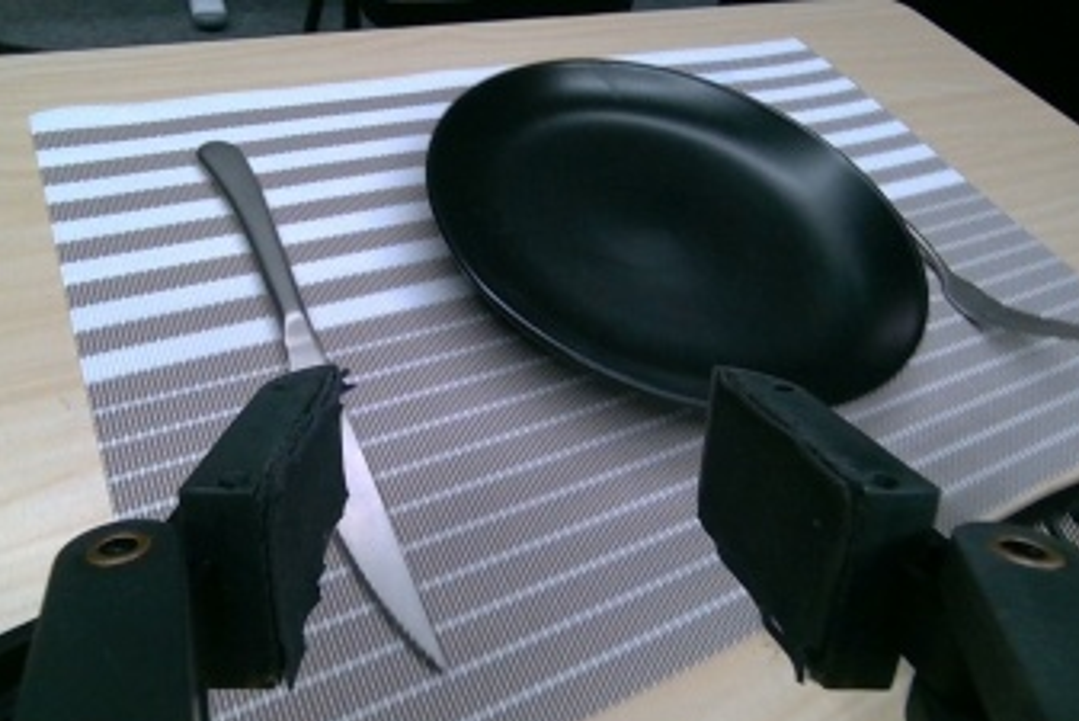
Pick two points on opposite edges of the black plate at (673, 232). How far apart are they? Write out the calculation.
Physical size ≈ 20.4 cm
Edges: (437, 133), (917, 339)
Size in the image = √((917 - 437)² + (339 - 133)²) = 522 px
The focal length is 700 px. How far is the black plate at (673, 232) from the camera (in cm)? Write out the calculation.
Distance from the camera = focal length × physical size / size in the image = 700 × 20.4 / 522 = 27.4 cm
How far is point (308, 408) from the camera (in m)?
0.09
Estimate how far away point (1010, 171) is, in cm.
39.7
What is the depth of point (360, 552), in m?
0.20
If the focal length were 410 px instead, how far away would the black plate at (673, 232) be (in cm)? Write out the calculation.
Distance from the camera = focal length × physical size / size in the image = 410 × 20.4 / 522 = 16.0 cm
